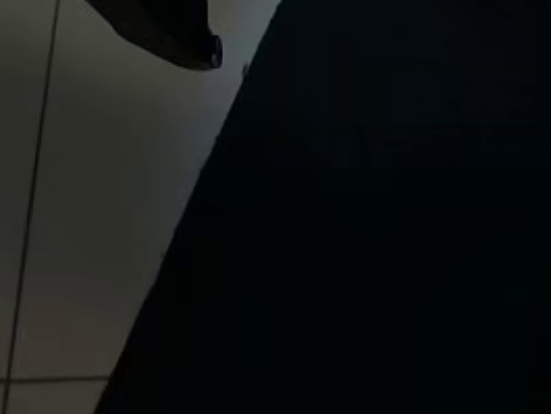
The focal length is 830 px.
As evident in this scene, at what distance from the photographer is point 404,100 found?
0.635 meters

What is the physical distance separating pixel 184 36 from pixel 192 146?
22.51 inches

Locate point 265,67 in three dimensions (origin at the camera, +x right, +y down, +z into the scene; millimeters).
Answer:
(-8, -113, 669)

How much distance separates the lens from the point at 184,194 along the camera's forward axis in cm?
66.4

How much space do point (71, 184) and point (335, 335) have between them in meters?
0.252

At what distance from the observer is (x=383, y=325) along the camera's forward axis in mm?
588

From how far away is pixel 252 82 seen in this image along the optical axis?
0.668m

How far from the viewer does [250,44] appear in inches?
27.28

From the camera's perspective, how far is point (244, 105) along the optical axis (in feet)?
2.179

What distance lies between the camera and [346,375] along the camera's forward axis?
584mm

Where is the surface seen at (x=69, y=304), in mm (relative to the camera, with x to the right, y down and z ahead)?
(-154, 73, 660)

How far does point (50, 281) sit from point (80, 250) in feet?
0.103

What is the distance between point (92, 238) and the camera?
2.207ft

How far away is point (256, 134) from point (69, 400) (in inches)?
9.35

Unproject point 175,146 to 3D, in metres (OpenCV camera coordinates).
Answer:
(-0.079, -0.049, 0.680)

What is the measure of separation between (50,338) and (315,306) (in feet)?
0.667

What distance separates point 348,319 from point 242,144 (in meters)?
0.162

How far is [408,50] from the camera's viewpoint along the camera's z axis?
0.646 meters
